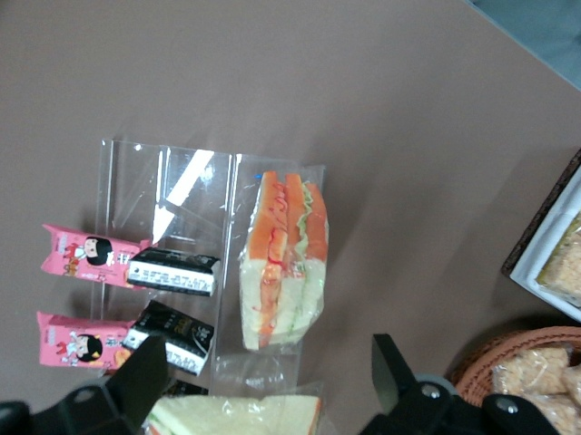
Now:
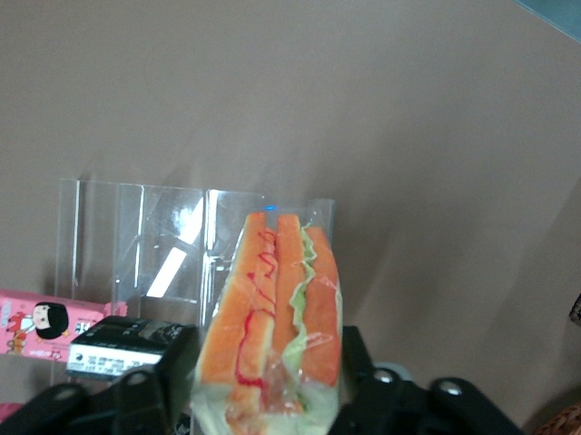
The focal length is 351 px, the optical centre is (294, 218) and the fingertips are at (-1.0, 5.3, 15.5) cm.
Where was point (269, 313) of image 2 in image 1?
[284, 230]
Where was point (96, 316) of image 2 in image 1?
[134, 249]
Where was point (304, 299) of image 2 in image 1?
[305, 224]
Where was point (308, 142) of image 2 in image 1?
[306, 118]
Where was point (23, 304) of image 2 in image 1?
[76, 237]
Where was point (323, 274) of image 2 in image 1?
[317, 211]
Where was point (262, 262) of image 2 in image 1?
[277, 202]
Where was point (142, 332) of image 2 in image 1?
[179, 257]
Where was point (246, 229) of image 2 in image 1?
[264, 182]
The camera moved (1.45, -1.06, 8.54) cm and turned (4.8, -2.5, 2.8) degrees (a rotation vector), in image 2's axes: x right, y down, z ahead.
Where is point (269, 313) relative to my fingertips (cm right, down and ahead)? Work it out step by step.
Same point in image 1: (284, 230)
Lens distortion: small
With the camera's turn undone = (284, 230) rotated by (-4.8, 2.5, -2.8) degrees = (301, 260)
Shift in y = 260 - 313 = -53 px
Pixels from centre = 260 - 218 = 42 px
Depth = (focal length · move down - pixels from centre · move ahead) / shift = (351 · (-1.06) - 42 · 8.54) / (-53) = (-372.06 - 358.68) / (-53) = -730.74 / (-53) = 13.8 cm
Right of the camera = (x - centre x) · depth / focal length = (269 - 294) · 13.8 / 351 = -1.0 cm
Down from the camera = (y - centre y) · depth / focal length = (313 - 218) · 13.8 / 351 = 3.7 cm
From the fingertips = (right, down, depth) - fingertips = (-1.0, 3.7, 13.8) - (-1.0, 5.3, 15.5) = (0.0, -1.6, -1.7) cm
Would the fingertips close on that exact spot? maybe
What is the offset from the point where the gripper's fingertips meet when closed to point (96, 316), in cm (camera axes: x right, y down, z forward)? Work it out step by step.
Same point in image 1: (134, 249)
Lens distortion: small
With the camera's turn undone = (134, 249) rotated by (-4.8, 2.5, -2.8) degrees = (153, 285)
Shift in x = 153 - 96 = 57 px
Pixels from centre = 153 - 294 = -141 px
Depth = (focal length · move right - pixels from centre · move ahead) / shift = (351 · 1.45 - (-141) · 8.54) / 57 = (508.95 - (-1204.14)) / 57 = 1713.09 / 57 = 30.1 cm
Right of the camera ≈ -17.2 cm
Down from the camera ≈ 8.6 cm
From the fingertips = (right, down, depth) - fingertips = (-17.2, 8.6, 30.1) - (-1.0, 5.3, 15.5) = (-16.2, 3.3, 14.6) cm
Would the fingertips close on that exact spot? no
